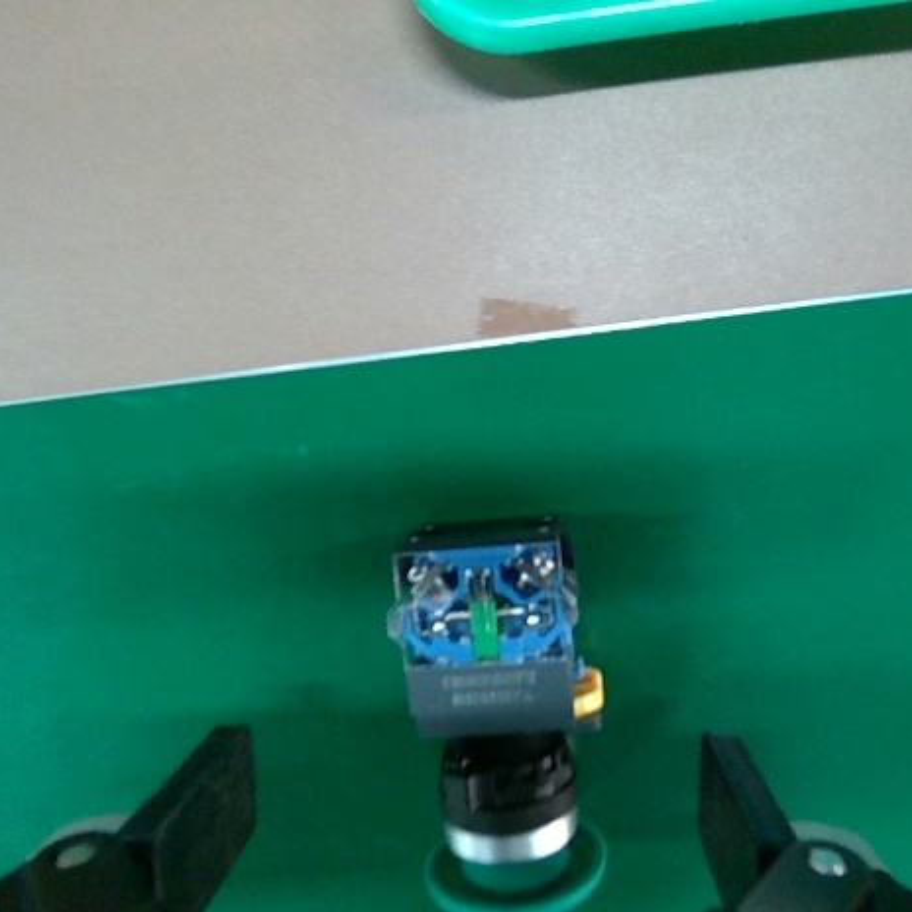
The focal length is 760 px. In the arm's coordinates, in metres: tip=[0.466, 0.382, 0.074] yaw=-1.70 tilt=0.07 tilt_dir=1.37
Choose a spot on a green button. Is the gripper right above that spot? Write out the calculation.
Green button: at (486, 679)
Spot straight below the gripper: (483, 751)
Gap right in the picture ~ 0.002 m
Gap up in the picture ~ 0.022 m
Picture right, in the arm's axes = (cos(yaw), sin(yaw)) = (cos(-1.70), sin(-1.70)) = (-0.129, -0.992)
Picture up, in the arm's axes = (-sin(yaw), cos(yaw)) = (0.992, -0.129)
Move = gap right * picture right + gap up * picture up = 0.002 * (-0.129, -0.992) + 0.022 * (0.992, -0.129) = (0.022, -0.005) m
Goal = tip + move = (0.466, 0.382) + (0.022, -0.005) = (0.488, 0.377) m
Distance to move = sqrt(0.022**2 + (-0.005)**2) = 0.023 m
Lined up (within 0.02 m)? 0.023 >= 0.02, so no
